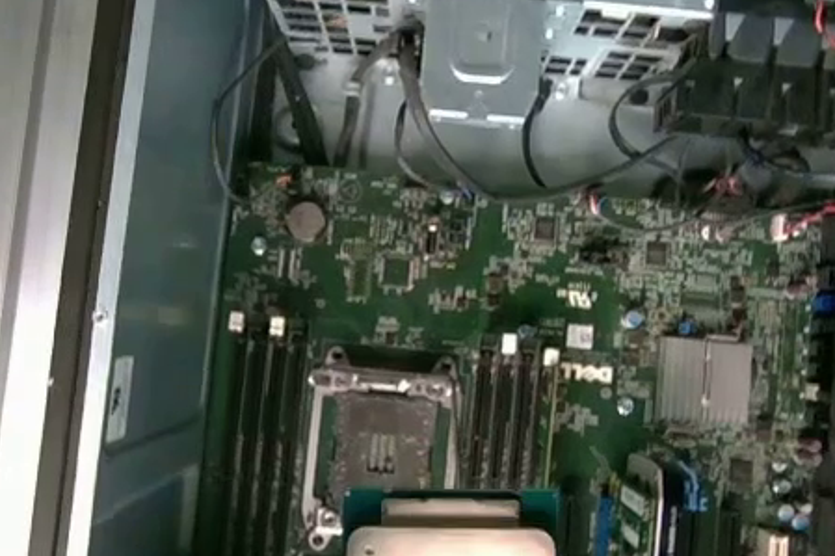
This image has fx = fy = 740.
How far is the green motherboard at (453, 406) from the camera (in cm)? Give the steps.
Real span ~ 29.9 cm
Endpoints: (213, 382), (797, 441)
Span in the image = sqrt((797 - 213)**2 + (441 - 382)**2) = 587 px
Depth = focal length * real span / span in the image = 740 * 29.9 / 587 = 37.7 cm
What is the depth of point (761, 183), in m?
0.378
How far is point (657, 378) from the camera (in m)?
0.375
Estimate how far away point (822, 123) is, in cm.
30.8
